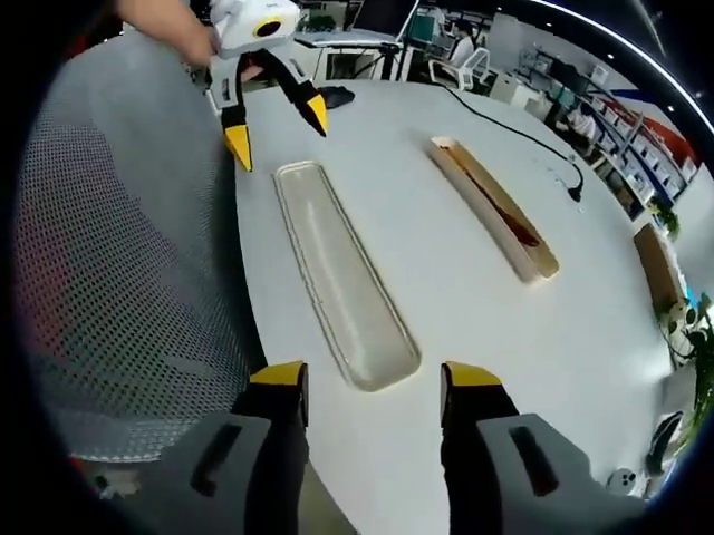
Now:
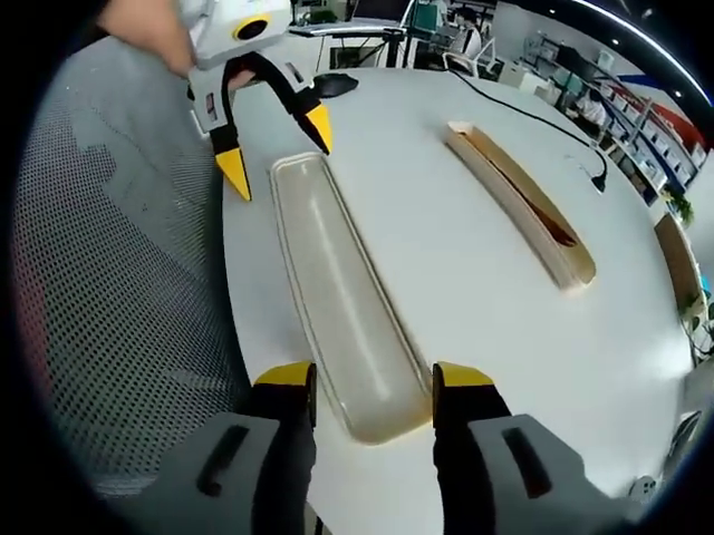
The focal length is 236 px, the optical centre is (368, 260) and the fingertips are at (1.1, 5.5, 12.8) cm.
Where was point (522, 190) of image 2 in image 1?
[494, 198]
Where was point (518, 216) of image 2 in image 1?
[488, 221]
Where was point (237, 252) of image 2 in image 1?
[250, 243]
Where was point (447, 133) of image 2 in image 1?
[431, 147]
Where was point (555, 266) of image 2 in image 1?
[519, 264]
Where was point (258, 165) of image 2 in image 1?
[264, 168]
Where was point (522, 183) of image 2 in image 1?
[494, 192]
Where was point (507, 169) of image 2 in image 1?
[481, 180]
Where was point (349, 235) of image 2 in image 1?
[347, 233]
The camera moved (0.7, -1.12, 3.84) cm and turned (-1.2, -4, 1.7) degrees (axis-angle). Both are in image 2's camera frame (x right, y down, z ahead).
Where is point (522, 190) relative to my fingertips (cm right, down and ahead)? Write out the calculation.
Match in image 1: (494, 198)
Lens distortion: too large to triangulate
Depth ≈ 21.1 cm
Right of the camera ≈ 16.9 cm
Down from the camera ≈ -7.7 cm
From the fingertips = (right, down, depth) − fingertips = (16.9, -7.7, 21.1) − (1.1, 5.5, 12.8) = (15.8, -13.2, 8.3) cm
Between the fingers? no
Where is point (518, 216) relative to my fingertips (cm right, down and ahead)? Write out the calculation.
Match in image 1: (488, 221)
Lens distortion: too large to triangulate
Depth ≈ 19.3 cm
Right of the camera ≈ 14.5 cm
Down from the camera ≈ -4.2 cm
From the fingertips = (right, down, depth) − fingertips = (14.5, -4.2, 19.3) − (1.1, 5.5, 12.8) = (13.4, -9.7, 6.5) cm
Between the fingers? no
